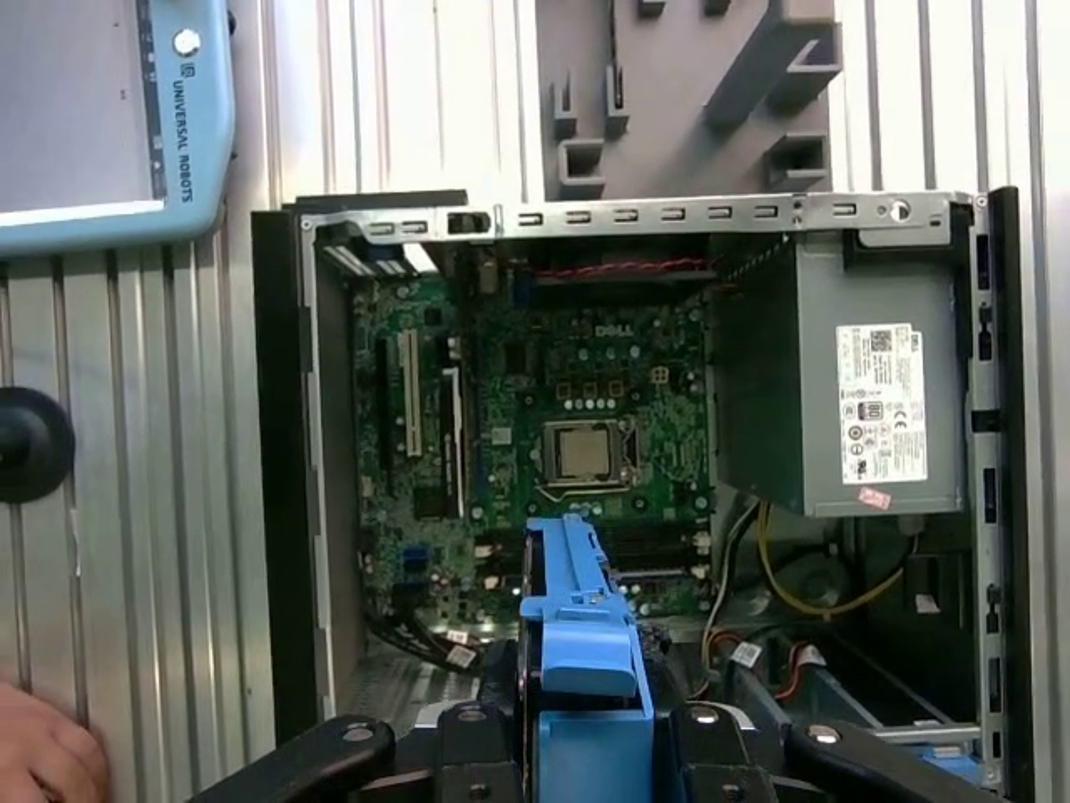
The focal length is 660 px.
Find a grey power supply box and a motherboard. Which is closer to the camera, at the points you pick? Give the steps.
Grey power supply box: at (838, 368), depth ≈ 32.2 cm
Motherboard: at (507, 409), depth ≈ 46.0 cm
Depths: 32.2 < 46.0
Closer: grey power supply box
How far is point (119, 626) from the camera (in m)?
0.475
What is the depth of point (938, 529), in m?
0.355
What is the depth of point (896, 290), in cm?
32.2
